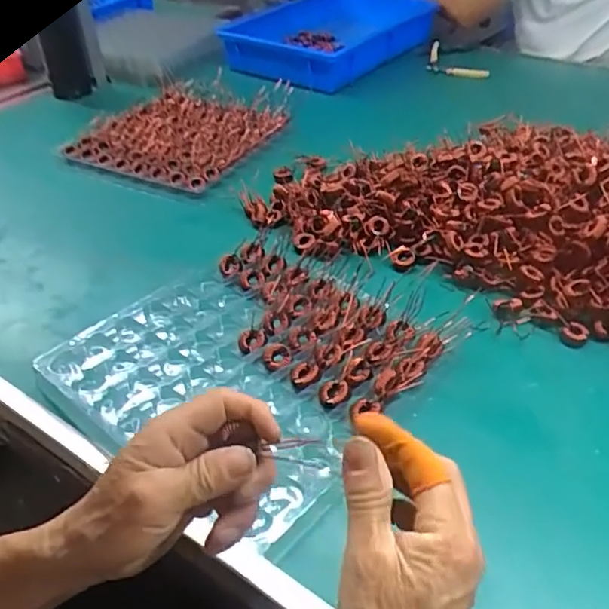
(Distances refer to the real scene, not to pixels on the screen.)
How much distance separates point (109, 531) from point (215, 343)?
0.896 ft

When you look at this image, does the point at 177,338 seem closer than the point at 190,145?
Yes

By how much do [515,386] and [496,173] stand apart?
0.906 feet

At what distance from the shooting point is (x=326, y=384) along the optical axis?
1.660 feet

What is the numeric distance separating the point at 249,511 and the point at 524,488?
23.5 cm

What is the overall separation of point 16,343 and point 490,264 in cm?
49.0

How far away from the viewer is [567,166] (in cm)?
64.9

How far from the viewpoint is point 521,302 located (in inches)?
23.68

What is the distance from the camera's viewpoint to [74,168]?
2.703ft

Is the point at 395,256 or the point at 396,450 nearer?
the point at 396,450

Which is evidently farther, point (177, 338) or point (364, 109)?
point (364, 109)

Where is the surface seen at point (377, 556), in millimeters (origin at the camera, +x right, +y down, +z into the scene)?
(33, 116, 267)

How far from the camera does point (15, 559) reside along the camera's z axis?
0.317 m

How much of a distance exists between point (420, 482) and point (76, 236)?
1.848 ft

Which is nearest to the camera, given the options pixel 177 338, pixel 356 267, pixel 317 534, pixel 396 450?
pixel 396 450

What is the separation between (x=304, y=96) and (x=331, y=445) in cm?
71.3

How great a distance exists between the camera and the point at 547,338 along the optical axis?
0.578 metres

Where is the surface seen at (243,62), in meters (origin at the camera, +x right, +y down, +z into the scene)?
(-0.111, -0.441, 1.062)

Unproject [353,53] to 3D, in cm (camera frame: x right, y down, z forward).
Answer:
(9.3, -47.9, 111.1)

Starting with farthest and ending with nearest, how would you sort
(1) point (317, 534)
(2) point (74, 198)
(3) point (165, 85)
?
(3) point (165, 85), (2) point (74, 198), (1) point (317, 534)

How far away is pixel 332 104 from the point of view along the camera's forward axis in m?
1.008

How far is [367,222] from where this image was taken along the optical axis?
673 millimetres

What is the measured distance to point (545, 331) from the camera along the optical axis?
0.584m
